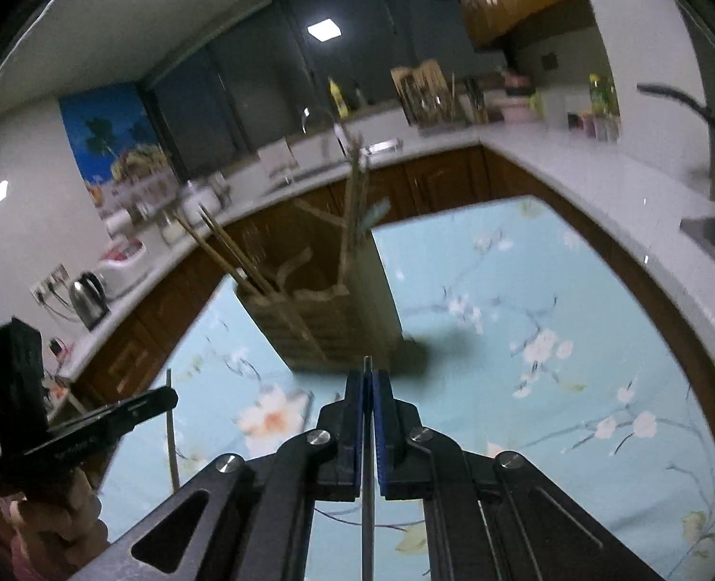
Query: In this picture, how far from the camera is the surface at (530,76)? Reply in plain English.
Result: Somewhere near 116.8 cm.
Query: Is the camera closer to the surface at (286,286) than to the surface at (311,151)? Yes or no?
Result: yes
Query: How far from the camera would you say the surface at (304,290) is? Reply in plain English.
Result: Maybe 29.4 cm.
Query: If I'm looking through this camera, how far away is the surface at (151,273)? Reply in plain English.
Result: Maybe 117.0 cm.
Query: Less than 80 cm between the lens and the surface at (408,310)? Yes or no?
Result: yes
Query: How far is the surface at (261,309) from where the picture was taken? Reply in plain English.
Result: 30.3 cm, roughly.
